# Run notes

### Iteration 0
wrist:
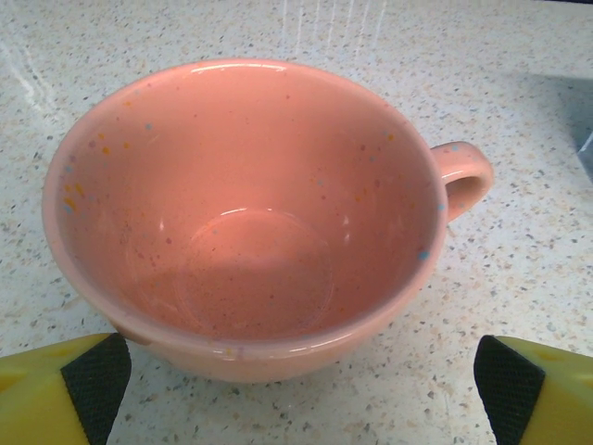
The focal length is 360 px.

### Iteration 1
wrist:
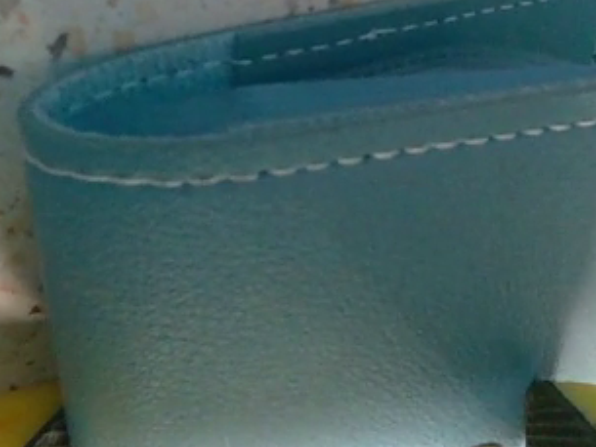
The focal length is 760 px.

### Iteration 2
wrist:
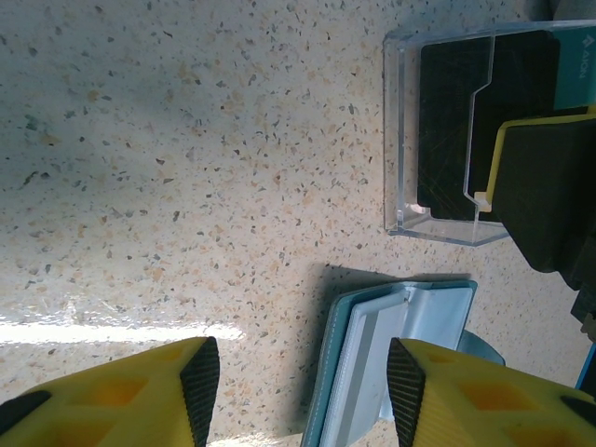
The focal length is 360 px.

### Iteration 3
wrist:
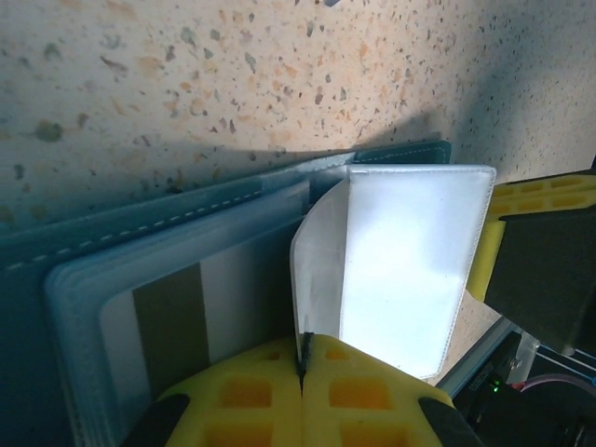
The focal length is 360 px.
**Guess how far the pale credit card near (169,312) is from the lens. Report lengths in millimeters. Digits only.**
76

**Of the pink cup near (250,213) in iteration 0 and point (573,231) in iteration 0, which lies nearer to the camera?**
pink cup near (250,213) in iteration 0

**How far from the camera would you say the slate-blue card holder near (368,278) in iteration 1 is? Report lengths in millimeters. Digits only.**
72

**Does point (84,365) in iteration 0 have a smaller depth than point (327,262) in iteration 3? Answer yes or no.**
yes

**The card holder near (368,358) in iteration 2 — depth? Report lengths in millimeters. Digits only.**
206

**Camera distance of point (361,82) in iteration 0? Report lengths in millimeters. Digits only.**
276

